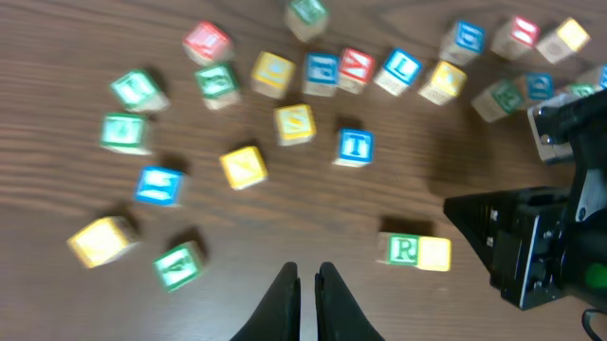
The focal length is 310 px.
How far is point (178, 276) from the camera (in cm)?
25.8
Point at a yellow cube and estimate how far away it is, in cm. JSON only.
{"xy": [243, 165], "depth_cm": 27.8}
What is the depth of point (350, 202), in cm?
31.7
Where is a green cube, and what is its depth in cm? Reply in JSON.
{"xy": [177, 265], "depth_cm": 25.8}
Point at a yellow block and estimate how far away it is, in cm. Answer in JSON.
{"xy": [272, 70], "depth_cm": 29.4}
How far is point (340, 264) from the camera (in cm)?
30.7
